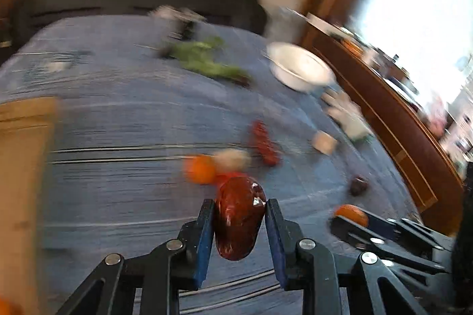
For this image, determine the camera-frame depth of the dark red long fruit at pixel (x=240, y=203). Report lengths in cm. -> 10.7 centimetres.
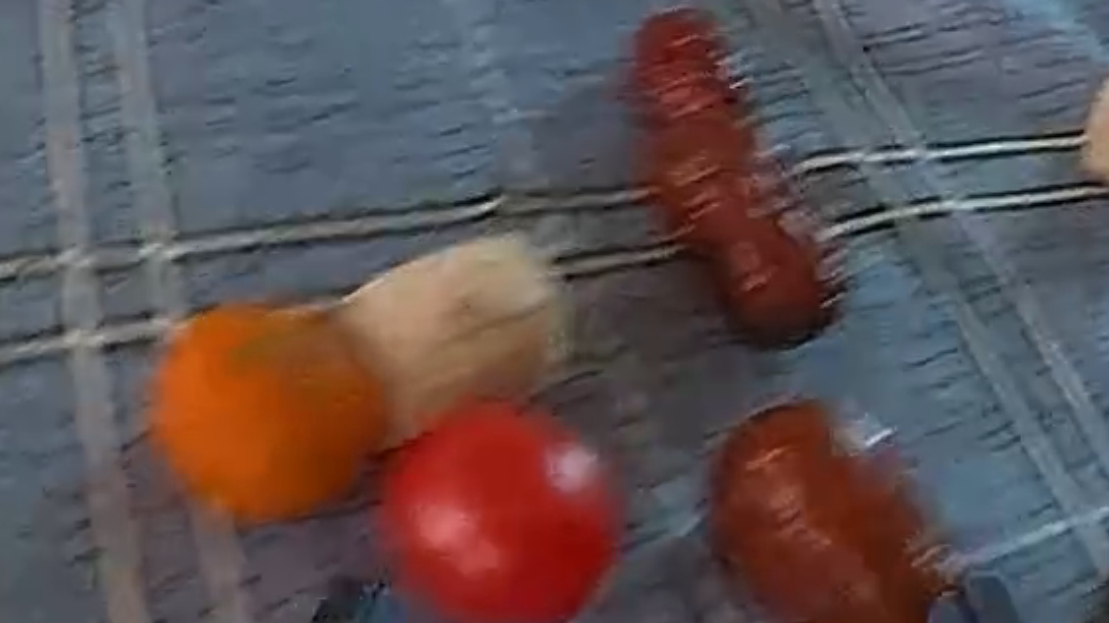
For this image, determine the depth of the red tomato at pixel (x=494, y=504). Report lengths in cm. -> 15.2 centimetres.
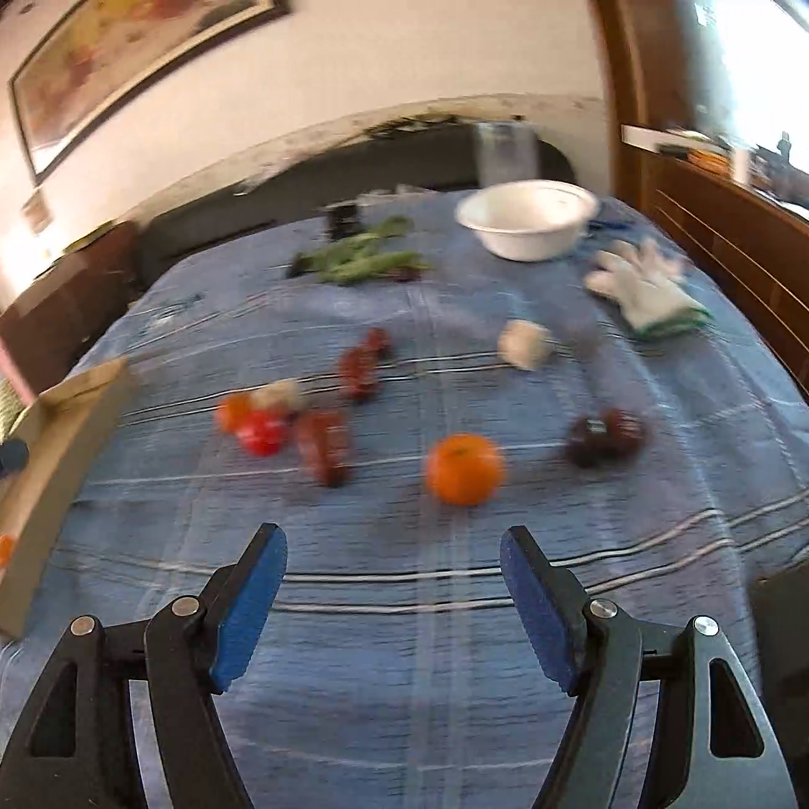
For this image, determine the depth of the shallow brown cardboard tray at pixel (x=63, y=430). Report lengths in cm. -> 33.4 centimetres.
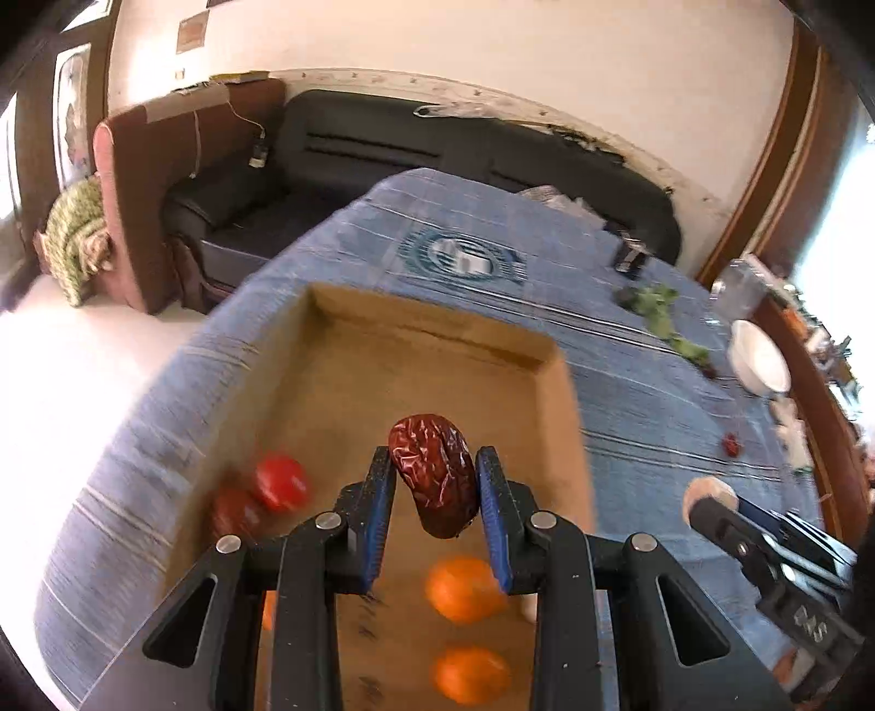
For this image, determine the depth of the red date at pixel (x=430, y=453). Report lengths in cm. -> 10.8 centimetres.
